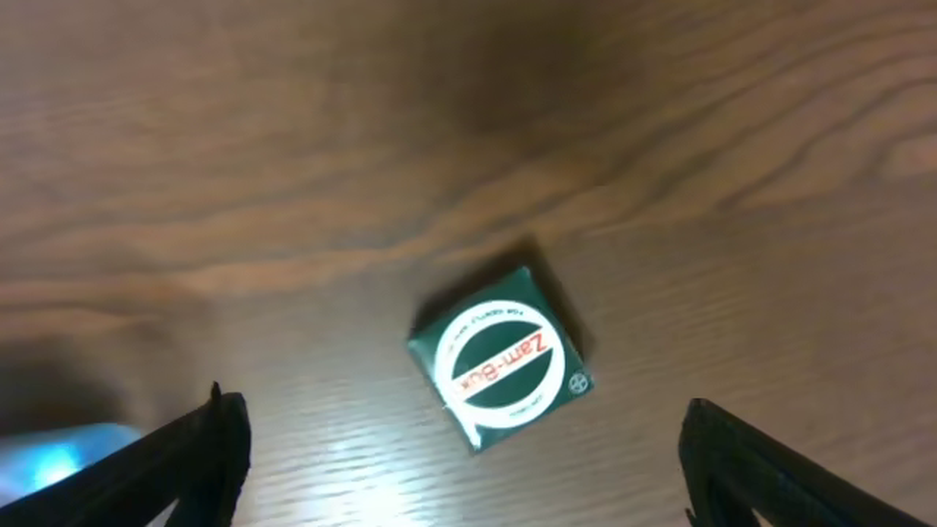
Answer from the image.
- the green box located at (501, 360) depth value: 8.1 in.
- the green box located at (501, 360) left/right from fingers: 0.6 in right.
